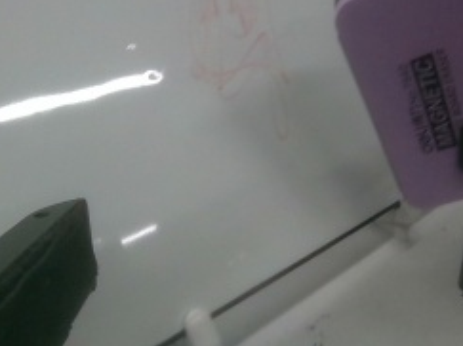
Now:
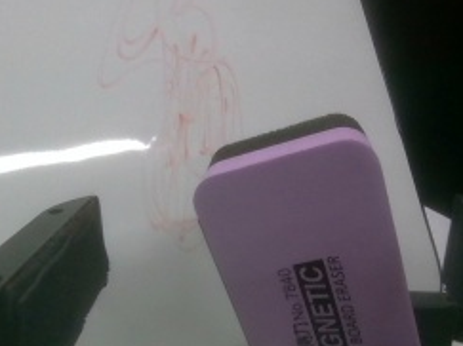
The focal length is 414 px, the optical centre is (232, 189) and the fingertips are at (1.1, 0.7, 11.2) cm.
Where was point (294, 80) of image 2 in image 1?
out of view
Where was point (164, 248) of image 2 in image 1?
[206, 94]
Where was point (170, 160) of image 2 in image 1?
[203, 17]
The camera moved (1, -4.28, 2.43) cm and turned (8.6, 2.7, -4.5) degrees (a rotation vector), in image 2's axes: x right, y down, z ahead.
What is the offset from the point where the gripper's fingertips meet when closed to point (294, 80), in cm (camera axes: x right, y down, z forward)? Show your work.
Same point in image 1: out of view, so can't triangulate
Estimated depth ≈ 26.4 cm
Right of the camera = (x − centre x) × depth ÷ focal length = (294 − 232) × 26.4 ÷ 414 = 4.0 cm
Down from the camera = (y − centre y) × depth ÷ focal length = (80 − 189) × 26.4 ÷ 414 = -7.0 cm
From the fingertips = (right, down, depth) − fingertips = (4.0, -7.0, 26.4) − (1.1, 0.7, 11.2) = (2.9, -7.7, 15.2) cm
Between the fingers? no
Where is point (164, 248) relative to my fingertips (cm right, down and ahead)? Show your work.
Same point in image 1: (206, 94)
Lens distortion: small
With the camera's turn undone = (206, 94) rotated by (-8.6, -2.7, 4.5) degrees = (192, 155)
Disparity in y = 155 − 248 = -93 px
Pixels from centre = 155 − 189 = -34 px
Depth = (focal length × move down − pixels from centre × move ahead) ÷ disparity = (414 × (-4.28) − (-34) × 2.43) ÷ (-93) = (-1771.92 − (-82.62)) ÷ (-93) = -1689.3 ÷ (-93) = 18.2 cm
Right of the camera = (x − centre x) × depth ÷ focal length = (164 − 232) × 18.2 ÷ 414 = -3.0 cm
Down from the camera = (y − centre y) × depth ÷ focal length = (248 − 189) × 18.2 ÷ 414 = 2.6 cm
From the fingertips = (right, down, depth) − fingertips = (-3.0, 2.6, 18.2) − (1.1, 0.7, 11.2) = (-4.1, 1.9, 7.0) cm
Between the fingers? no
